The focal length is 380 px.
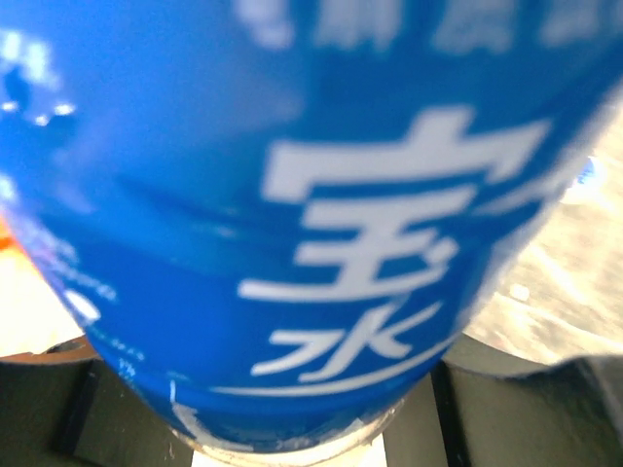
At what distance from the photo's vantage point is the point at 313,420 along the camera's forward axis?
66mm

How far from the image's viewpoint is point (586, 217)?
0.238m

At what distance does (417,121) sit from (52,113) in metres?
0.037

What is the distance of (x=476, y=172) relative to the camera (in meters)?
0.042

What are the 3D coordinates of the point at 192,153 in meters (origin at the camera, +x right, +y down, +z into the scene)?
(-0.012, -0.008, 0.038)

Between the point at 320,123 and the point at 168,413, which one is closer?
the point at 320,123

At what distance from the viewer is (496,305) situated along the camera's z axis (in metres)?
0.236

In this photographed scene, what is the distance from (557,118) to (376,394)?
50 mm

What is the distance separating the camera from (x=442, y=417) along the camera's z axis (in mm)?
72

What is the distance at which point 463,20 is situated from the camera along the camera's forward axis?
1.35 inches

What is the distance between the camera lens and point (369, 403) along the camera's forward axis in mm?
67

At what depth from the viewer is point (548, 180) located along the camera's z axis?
46 mm

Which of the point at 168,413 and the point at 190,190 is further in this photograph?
the point at 168,413

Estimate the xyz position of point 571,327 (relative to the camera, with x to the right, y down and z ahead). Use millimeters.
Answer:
(152, 53, 219)

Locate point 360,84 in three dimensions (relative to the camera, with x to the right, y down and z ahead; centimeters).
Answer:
(0.5, -1.4, 3.6)

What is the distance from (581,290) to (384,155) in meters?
0.244

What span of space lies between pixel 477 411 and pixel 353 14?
0.189 feet

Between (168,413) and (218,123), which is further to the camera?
(168,413)

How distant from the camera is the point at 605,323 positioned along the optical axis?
215 millimetres

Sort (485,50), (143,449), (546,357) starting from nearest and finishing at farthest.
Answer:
(485,50)
(143,449)
(546,357)

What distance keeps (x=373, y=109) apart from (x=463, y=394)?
50mm

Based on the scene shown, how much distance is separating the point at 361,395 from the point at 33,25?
6.4 cm

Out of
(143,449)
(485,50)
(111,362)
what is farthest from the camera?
(143,449)
